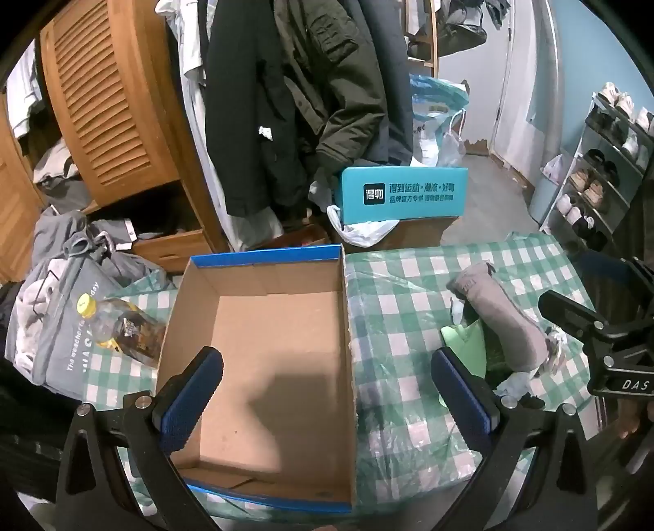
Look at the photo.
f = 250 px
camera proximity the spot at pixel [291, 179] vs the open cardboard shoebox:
the open cardboard shoebox
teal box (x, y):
[403, 192]
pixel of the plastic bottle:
[119, 327]
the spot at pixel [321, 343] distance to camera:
36.0 centimeters
